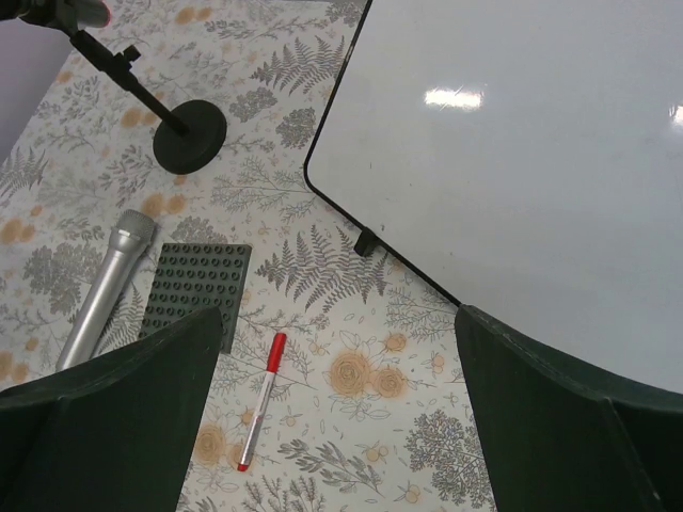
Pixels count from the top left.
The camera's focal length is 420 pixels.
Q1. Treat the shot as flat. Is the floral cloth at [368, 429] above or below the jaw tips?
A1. The floral cloth at [368, 429] appears below the jaw tips in the shot.

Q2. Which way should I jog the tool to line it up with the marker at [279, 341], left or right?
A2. left

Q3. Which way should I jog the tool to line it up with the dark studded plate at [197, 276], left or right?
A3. left

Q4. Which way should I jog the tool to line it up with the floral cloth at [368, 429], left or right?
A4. right

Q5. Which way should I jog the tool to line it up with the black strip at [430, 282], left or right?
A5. right

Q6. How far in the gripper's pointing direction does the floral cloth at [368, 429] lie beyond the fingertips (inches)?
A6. 2 in ahead.

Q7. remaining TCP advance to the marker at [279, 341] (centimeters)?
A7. Approx. 14 cm.

